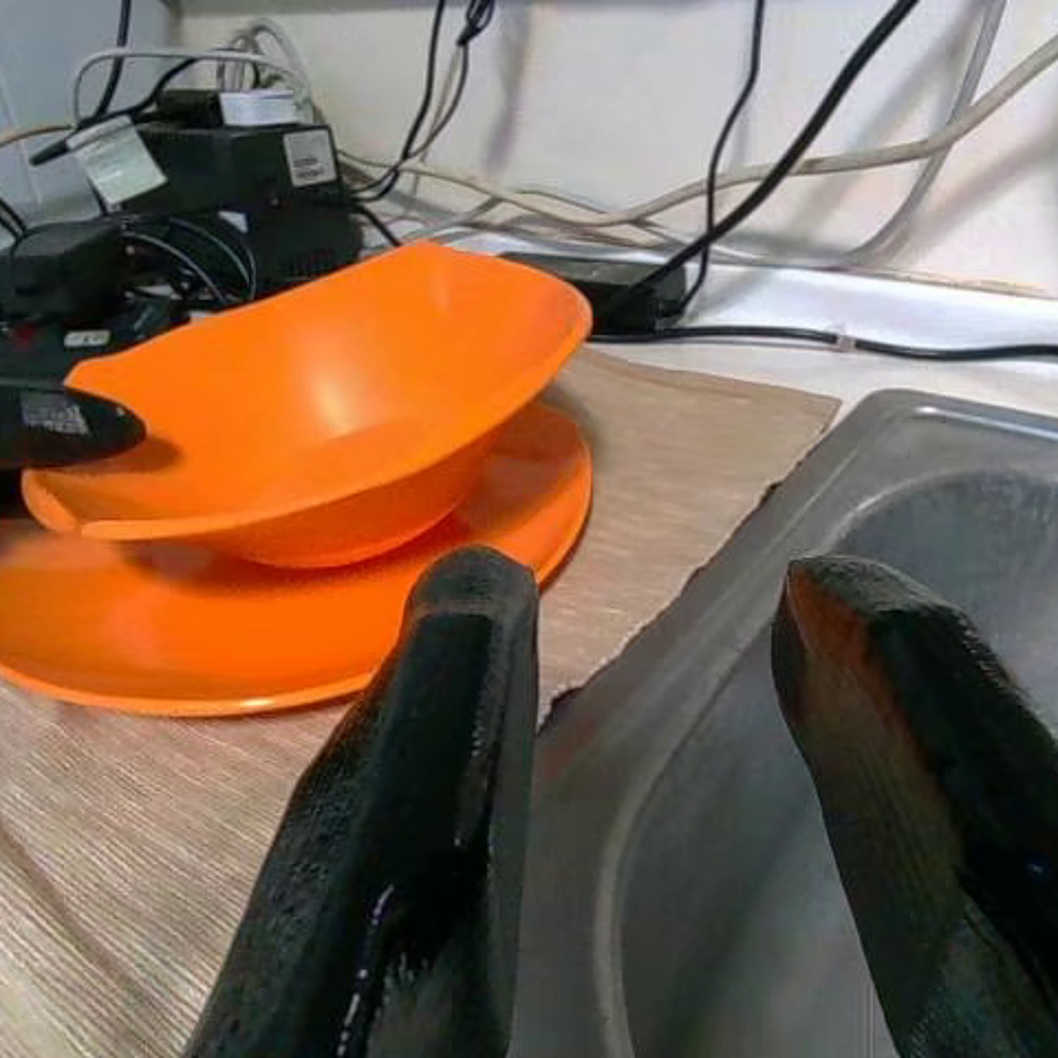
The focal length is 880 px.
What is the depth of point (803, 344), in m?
0.497
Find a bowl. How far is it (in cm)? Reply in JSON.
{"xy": [320, 417], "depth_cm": 36.8}
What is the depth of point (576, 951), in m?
0.182
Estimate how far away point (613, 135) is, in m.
0.543
